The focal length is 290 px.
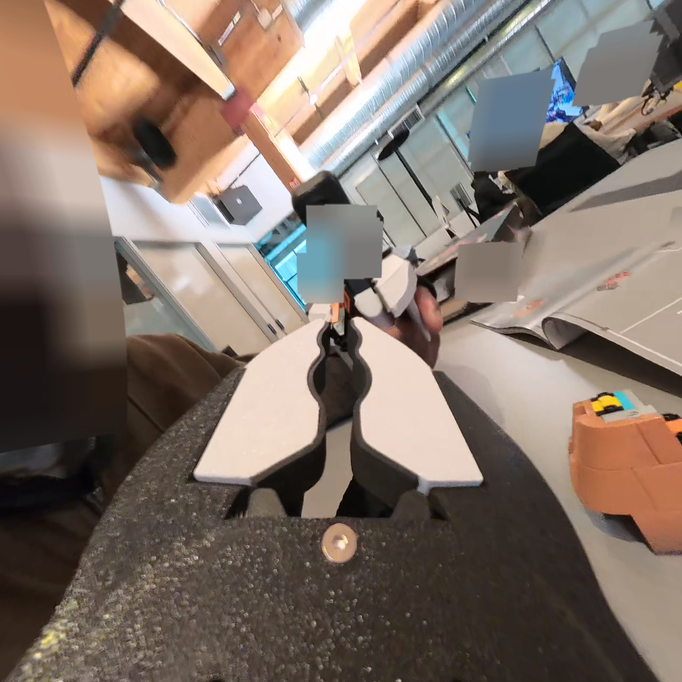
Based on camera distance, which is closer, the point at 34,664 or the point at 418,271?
the point at 34,664

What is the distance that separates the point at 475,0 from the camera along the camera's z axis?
11.705 feet

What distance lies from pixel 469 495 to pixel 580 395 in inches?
7.57

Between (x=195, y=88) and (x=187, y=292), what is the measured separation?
79.14 inches

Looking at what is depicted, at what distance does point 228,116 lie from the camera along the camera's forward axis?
286.3 cm

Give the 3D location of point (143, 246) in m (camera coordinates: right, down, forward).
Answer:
(-1.814, -0.873, 2.668)

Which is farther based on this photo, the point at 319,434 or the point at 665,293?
the point at 665,293

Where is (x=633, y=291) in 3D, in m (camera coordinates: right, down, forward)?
(0.194, -0.033, 0.193)

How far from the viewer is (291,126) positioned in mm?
4410

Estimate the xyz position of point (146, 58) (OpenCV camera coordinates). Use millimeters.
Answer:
(-1603, -2327, 2384)

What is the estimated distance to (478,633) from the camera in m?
0.041

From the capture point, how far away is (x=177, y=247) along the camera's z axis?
3082 mm

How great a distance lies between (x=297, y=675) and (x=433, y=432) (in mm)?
51

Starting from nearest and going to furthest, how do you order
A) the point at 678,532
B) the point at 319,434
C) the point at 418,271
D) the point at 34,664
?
the point at 34,664, the point at 319,434, the point at 678,532, the point at 418,271

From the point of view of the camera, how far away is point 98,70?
2246 millimetres

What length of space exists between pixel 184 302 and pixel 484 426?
119.83 inches

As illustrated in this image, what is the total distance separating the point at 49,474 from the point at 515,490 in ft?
1.081

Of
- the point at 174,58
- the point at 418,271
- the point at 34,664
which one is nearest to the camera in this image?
the point at 34,664

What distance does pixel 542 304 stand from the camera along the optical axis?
1.042 ft

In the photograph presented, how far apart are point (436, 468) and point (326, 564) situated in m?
0.032

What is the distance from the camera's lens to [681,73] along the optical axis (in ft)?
4.052

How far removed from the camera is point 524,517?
5.8 centimetres

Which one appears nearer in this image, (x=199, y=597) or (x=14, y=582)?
(x=199, y=597)
